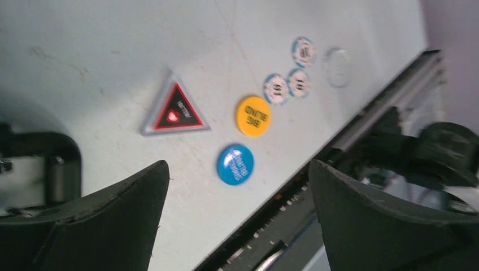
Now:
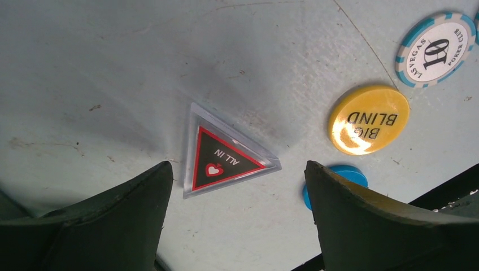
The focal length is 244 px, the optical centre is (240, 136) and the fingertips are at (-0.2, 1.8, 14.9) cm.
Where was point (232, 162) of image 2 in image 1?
[186, 115]
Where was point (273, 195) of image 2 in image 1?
[198, 160]
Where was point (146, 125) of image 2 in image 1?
[140, 75]
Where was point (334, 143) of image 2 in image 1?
[238, 123]
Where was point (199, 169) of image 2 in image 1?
[164, 114]
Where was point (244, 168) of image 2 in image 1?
[191, 122]
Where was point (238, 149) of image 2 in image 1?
[192, 108]
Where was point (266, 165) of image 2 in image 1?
[204, 125]
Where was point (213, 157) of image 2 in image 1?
[176, 107]
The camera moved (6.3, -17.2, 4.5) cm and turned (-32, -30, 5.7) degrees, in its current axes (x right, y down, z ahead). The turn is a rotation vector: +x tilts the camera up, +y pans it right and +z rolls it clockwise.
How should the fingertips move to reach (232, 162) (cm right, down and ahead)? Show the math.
In image 1: (186, 115)
Lens distortion: small
With the camera's turn undone = (186, 115) rotated by (32, 30, -5.7) degrees = (313, -53)
Parallax in y = -53 - 162 = -215 px
Pixels from centre = -53 - 136 = -189 px
Depth = (focal length * move down - pixels from centre * move ahead) / parallax = (244 * (-17.2) - (-189) * 4.5) / (-215) = (-4196.8 - (-850.5)) / (-215) = -3346.3 / (-215) = 15.6 cm
Right of the camera = (x - centre x) * depth / focal length = (232 - 240) * 15.6 / 244 = -0.5 cm
Down from the camera = (y - centre y) * depth / focal length = (162 - 136) * 15.6 / 244 = 1.7 cm
Offset = (right, down, depth) - fingertips = (-0.5, 1.7, 15.6) - (-0.2, 1.8, 14.9) = (-0.3, -0.1, 0.7) cm
Between the fingers? maybe
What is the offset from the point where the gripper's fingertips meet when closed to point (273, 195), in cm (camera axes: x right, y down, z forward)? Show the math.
In image 1: (198, 160)
Lens distortion: small
With the camera's turn undone = (198, 160) rotated by (32, 30, -5.7) degrees = (331, 6)
Parallax in y = 6 - 195 = -189 px
Pixels from centre = 6 - 136 = -130 px
Depth = (focal length * move down - pixels from centre * move ahead) / parallax = (244 * (-17.2) - (-130) * 4.5) / (-189) = (-4196.8 - (-585)) / (-189) = -3611.8 / (-189) = 19.1 cm
Right of the camera = (x - centre x) * depth / focal length = (273 - 240) * 19.1 / 244 = 2.6 cm
Down from the camera = (y - centre y) * depth / focal length = (195 - 136) * 19.1 / 244 = 4.6 cm
Offset = (right, down, depth) - fingertips = (2.6, 4.6, 19.1) - (-0.2, 1.8, 14.9) = (2.8, 2.8, 4.2) cm
Between the fingers? no
